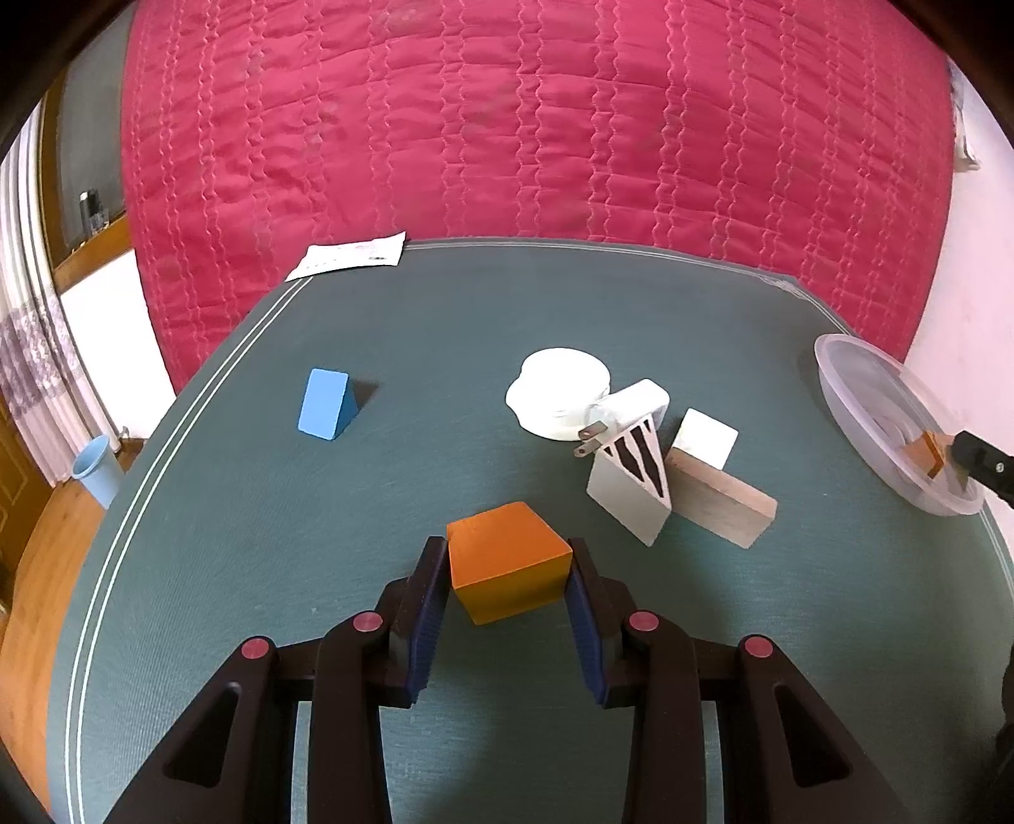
Prompt: How wide do my fingers need to spread to hold the orange block located at (508, 561)? No need to be exact.
Response: 3 centimetres or so.

Prompt: What depth would a depth sensor at the camera report for the wooden block located at (713, 499)? No need to be exact.
Response: 15 centimetres or so.

Prompt: The orange block located at (508, 561) and the paper located at (385, 250): which one is nearer to the camera?
Response: I'd say the orange block.

